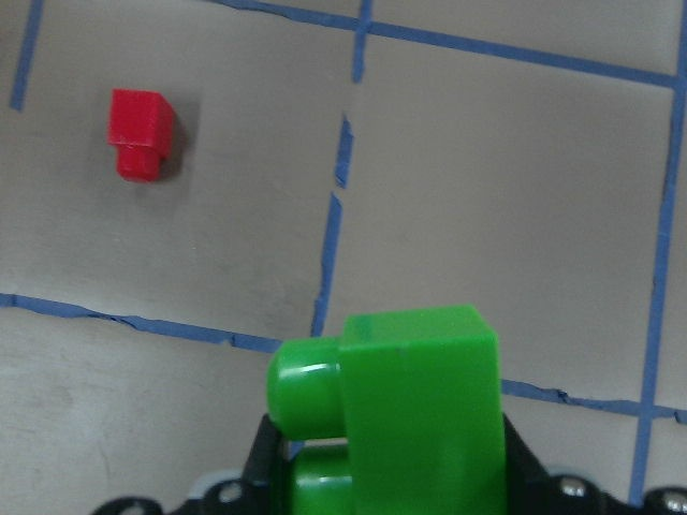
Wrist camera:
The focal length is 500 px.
Comparing the spot at pixel <599, 383> and the spot at pixel <238, 483>, the smaller distance from the camera belongs to the spot at pixel <238, 483>.
Looking at the spot at pixel <396, 408> and the spot at pixel <426, 229>, the one further back is the spot at pixel <426, 229>.
The range from the camera to the spot at pixel <297, 203> is 14.0 in.
